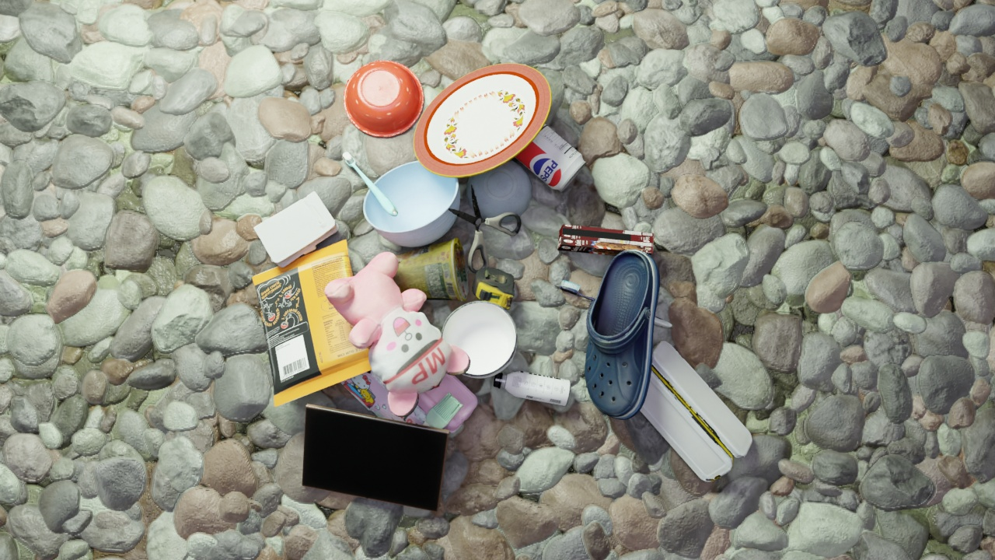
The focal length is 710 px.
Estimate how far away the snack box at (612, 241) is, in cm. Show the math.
Opposite edges: (558, 237), (654, 245)
True size ≈ 15.1 cm
Apparent size = √((654 - 558)² + (245 - 237)²) = 96 px
Depth = focal length × true size / apparent size = 710 × 15.1 / 96 = 111.7 cm
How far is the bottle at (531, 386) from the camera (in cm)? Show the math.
Opposite edges: (493, 379), (570, 393)
True size ≈ 11.9 cm
Apparent size = √((570 - 493)² + (393 - 379)²) = 78 px
Depth = focal length × true size / apparent size = 710 × 11.9 / 78 = 108.3 cm
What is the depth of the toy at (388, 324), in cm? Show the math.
Opposite edges: (331, 281), (409, 413)
True size ≈ 21.6 cm
Apparent size = √((409 - 331)² + (413 - 281)²) = 153 px
Depth = focal length × true size / apparent size = 710 × 21.6 / 153 = 100.2 cm
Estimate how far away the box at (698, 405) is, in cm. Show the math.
Opposite edges: (653, 349), (746, 454)
True size ≈ 21.7 cm
Apparent size = √((746 - 653)² + (454 - 349)²) = 140 px
Depth = focal length × true size / apparent size = 710 × 21.7 / 140 = 110.0 cm
